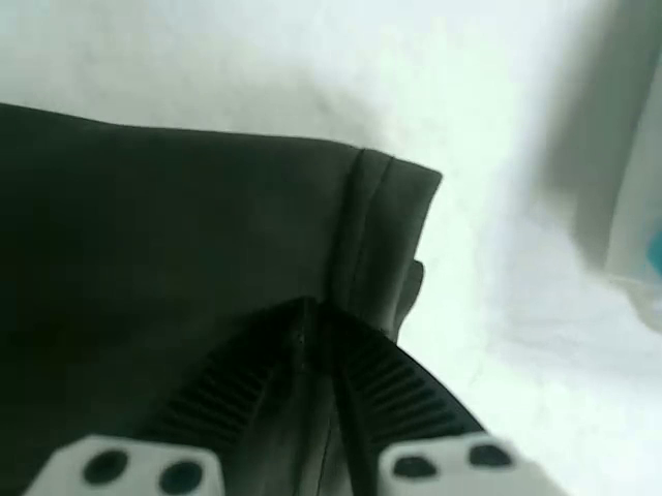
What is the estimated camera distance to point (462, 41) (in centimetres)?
12.0

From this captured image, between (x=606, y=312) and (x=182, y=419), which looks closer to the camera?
(x=182, y=419)

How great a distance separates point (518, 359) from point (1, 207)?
157mm

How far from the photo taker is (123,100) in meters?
0.125

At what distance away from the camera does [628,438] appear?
0.501 feet

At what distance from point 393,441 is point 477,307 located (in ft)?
0.224

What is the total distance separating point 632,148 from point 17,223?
16.6 cm

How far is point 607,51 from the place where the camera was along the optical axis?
4.70 inches

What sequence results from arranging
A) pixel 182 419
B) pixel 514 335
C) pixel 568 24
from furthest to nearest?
pixel 514 335 → pixel 568 24 → pixel 182 419

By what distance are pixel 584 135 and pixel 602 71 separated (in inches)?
0.64

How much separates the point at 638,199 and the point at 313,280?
0.087 m

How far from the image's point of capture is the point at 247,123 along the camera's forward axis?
0.126m

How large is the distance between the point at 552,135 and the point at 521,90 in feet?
0.049

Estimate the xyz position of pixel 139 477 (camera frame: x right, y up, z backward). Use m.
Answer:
(-0.030, -0.034, -0.069)

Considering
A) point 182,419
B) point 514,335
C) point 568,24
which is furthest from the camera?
point 514,335

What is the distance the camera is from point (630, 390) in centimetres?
14.7

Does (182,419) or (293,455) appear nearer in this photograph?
(182,419)

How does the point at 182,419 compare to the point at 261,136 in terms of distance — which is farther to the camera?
the point at 261,136

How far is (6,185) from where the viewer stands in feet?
0.420

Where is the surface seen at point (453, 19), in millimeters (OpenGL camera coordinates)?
(28, 58, -118)

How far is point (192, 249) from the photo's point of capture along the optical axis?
134 millimetres

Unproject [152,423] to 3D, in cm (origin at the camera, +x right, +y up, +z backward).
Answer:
(-3.4, -3.1, -8.4)

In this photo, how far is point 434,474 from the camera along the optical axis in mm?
73
